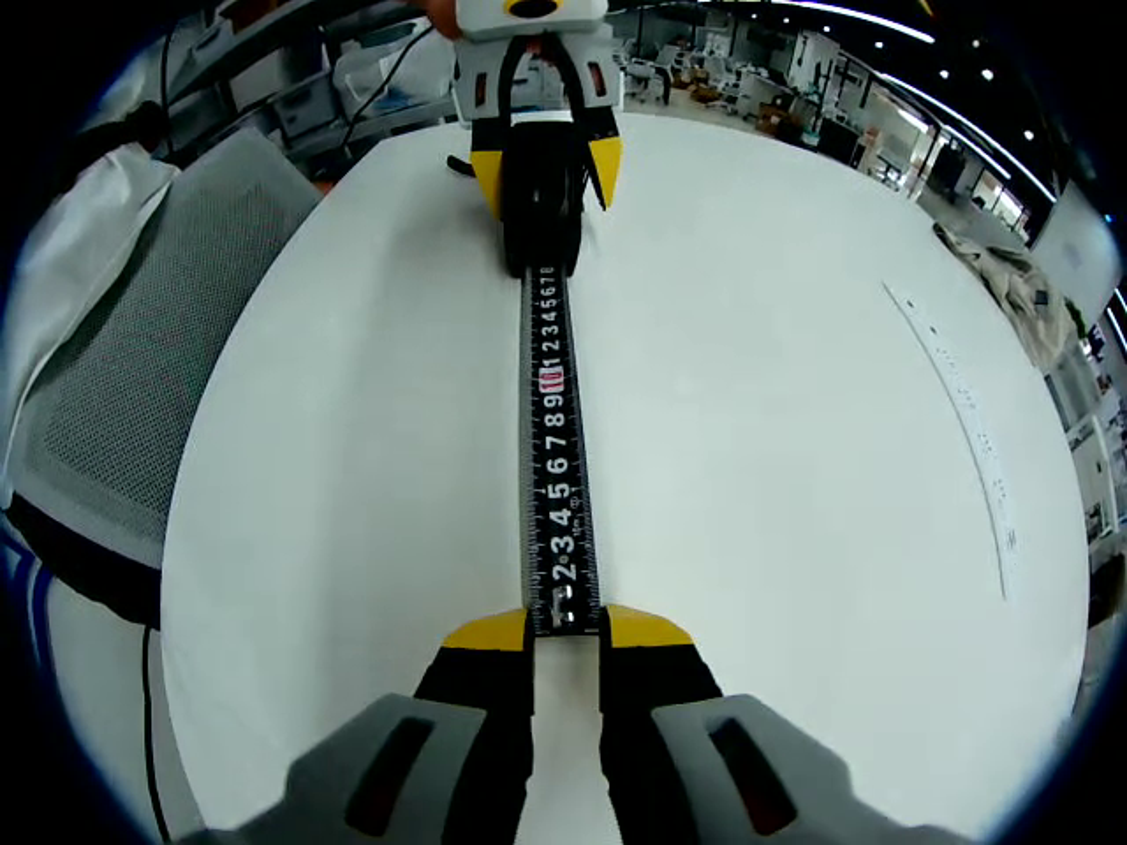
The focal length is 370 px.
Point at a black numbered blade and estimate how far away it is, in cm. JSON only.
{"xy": [560, 576], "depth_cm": 12.0}
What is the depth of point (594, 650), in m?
0.12
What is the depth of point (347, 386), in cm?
17.2
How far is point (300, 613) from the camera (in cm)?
11.8
